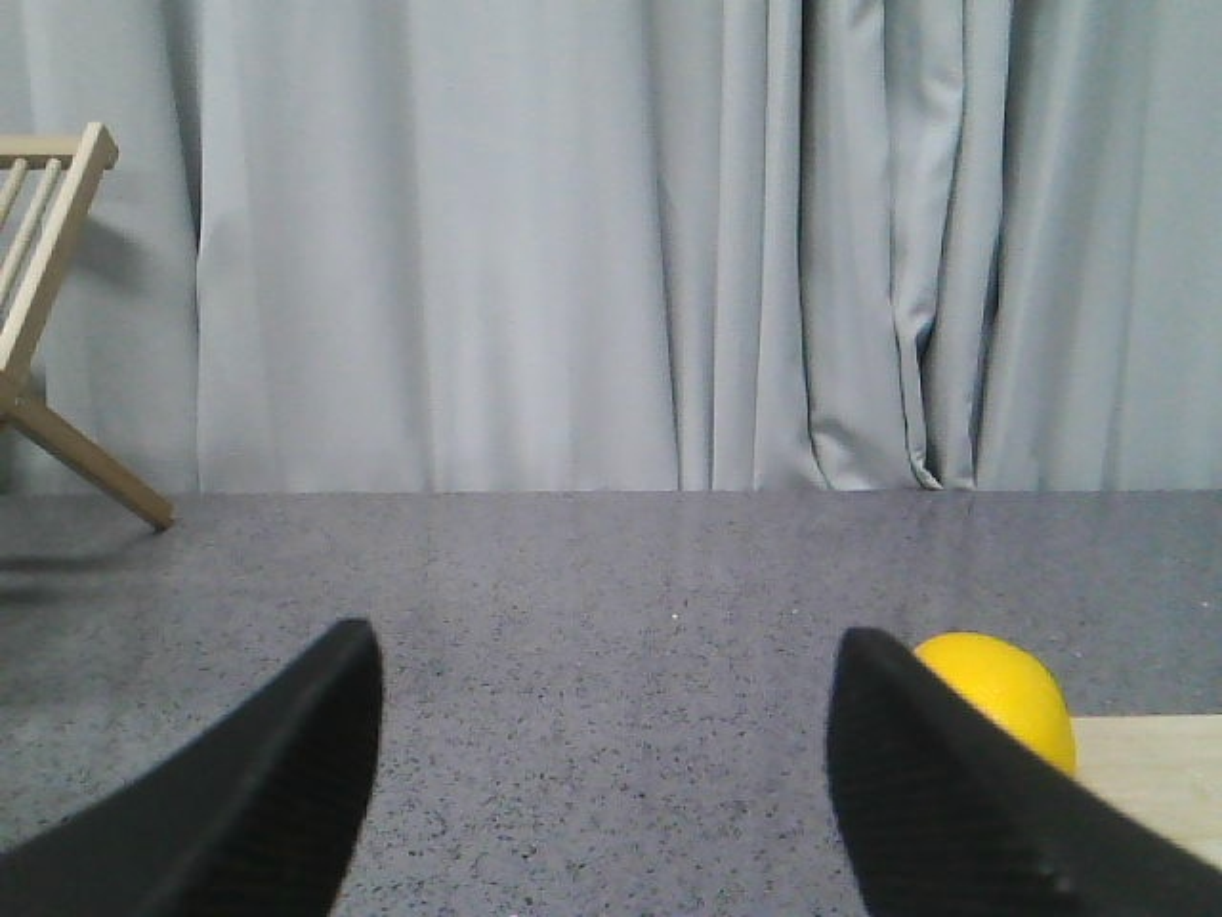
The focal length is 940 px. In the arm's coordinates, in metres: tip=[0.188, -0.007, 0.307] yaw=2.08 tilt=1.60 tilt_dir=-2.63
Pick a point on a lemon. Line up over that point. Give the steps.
Lemon: pixel (1003, 694)
Spot straight below the gripper: below the picture
Gap right in the picture ~ 0.143 m
Gap up in the picture ~ 0.188 m
Picture right, in the arm's axes = (cos(yaw), sin(yaw)) = (cos(2.08), sin(2.08)) = (-0.487, 0.873)
Picture up, in the arm's axes = (-sin(yaw), cos(yaw)) = (-0.873, -0.487)
Move = gap right * picture right + gap up * picture up = 0.143 * (-0.487, 0.873) + 0.188 * (-0.873, -0.487) = (-0.234, 0.033) m
New position = tip + move = (0.188, -0.007) + (-0.234, 0.033) = (-0.046, 0.026) m
Length of the move = sqrt((-0.234)**2 + 0.033**2) = 0.236 m
Already lined up (within 0.02 m)? 0.236 >= 0.02, so no
